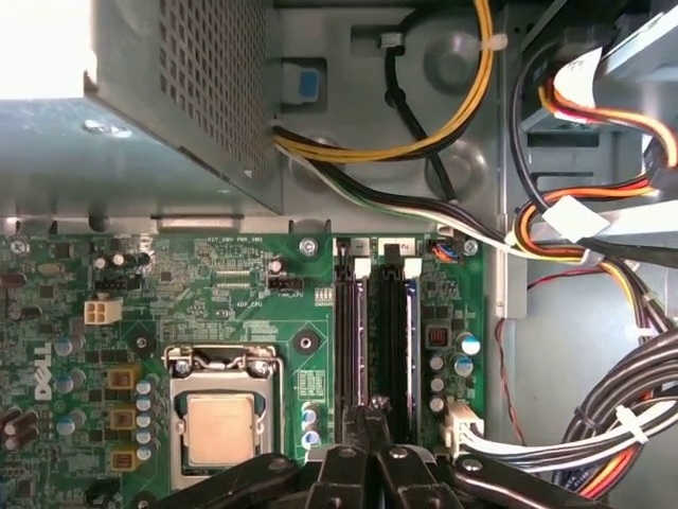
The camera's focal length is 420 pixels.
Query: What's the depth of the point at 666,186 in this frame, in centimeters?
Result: 11.3cm.
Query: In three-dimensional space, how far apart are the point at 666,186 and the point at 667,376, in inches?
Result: 2.4in.
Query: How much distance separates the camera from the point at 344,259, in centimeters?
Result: 17.8cm.
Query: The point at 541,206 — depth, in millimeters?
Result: 130mm.
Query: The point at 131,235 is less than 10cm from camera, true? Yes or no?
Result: No.
